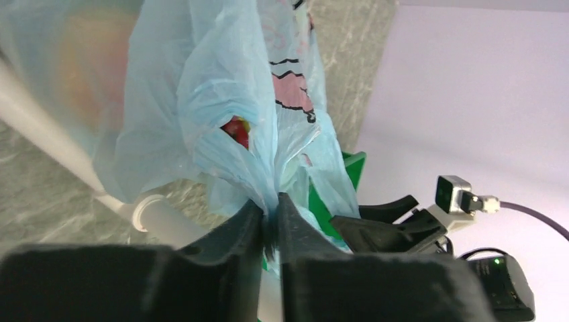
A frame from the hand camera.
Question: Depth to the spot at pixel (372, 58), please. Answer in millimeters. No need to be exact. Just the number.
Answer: 663

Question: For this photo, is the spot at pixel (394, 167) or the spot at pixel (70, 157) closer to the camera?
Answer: spot at pixel (70, 157)

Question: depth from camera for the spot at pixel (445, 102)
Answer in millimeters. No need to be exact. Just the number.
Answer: 686

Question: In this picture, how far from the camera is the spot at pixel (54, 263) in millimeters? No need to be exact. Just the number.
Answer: 33

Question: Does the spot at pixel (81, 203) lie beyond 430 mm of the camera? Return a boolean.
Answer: false

